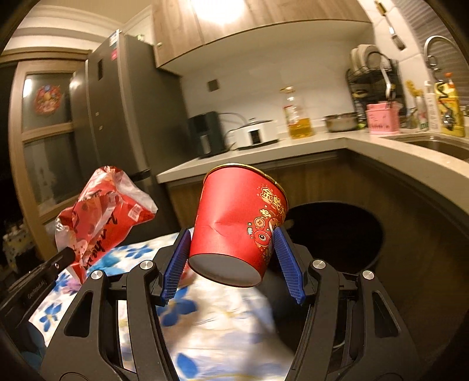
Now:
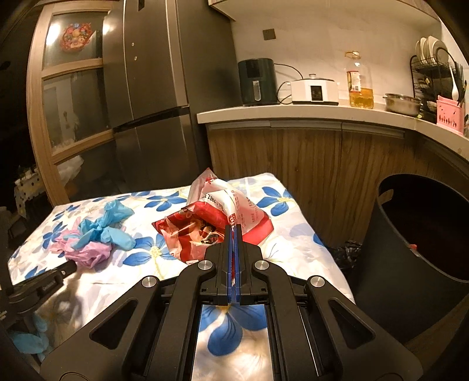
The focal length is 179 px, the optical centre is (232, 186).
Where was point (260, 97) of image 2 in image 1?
[210, 149]
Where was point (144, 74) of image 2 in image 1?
[110, 142]
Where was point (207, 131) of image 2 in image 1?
[168, 188]
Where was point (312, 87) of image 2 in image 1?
[251, 132]
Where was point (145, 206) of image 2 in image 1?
[125, 256]
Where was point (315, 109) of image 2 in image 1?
[250, 156]
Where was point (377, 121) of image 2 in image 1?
[307, 152]
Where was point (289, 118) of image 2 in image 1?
hidden
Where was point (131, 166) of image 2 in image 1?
hidden
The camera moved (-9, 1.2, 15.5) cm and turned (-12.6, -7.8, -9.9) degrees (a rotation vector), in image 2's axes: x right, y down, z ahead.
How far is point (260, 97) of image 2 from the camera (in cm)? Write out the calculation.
Same point in image 1: (210, 149)
Lens distortion: too large to triangulate
Depth ≈ 90.3 cm
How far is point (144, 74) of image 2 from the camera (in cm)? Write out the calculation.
Same point in image 1: (110, 142)
Lens distortion: too large to triangulate
Depth ≈ 67.5 cm
